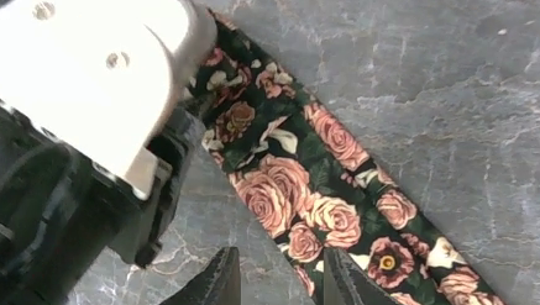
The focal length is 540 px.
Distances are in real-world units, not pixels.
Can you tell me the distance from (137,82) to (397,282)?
169mm

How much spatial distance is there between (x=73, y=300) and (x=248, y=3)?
0.215 meters

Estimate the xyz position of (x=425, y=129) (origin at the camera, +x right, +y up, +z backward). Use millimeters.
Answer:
(78, 11, -266)

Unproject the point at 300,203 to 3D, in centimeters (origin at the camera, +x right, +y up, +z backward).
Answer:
(1.6, -2.6, -27.4)

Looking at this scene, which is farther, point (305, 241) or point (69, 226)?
point (305, 241)

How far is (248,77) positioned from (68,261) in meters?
0.151

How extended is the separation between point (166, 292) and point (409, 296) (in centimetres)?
14.3

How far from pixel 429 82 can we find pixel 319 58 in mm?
62

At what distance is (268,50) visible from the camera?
31.3cm

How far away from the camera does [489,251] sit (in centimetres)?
24.2

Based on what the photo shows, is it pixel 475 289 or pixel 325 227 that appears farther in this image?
pixel 325 227

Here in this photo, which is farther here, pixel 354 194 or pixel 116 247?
pixel 354 194

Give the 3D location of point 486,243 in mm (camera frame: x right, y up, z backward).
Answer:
(101, -43, -243)

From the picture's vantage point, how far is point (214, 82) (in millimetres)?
306

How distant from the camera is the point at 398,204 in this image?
0.840ft

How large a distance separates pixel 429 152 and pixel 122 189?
15.4 centimetres

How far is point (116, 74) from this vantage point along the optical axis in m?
0.125

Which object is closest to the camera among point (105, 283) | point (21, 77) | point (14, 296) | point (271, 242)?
point (21, 77)

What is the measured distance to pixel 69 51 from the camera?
0.408 ft

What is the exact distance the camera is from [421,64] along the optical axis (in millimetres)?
274

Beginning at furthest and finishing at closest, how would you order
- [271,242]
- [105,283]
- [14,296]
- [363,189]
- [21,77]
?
[105,283], [271,242], [363,189], [14,296], [21,77]

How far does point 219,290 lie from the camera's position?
10.5 centimetres

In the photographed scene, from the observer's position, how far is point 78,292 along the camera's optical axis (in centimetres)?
33.6
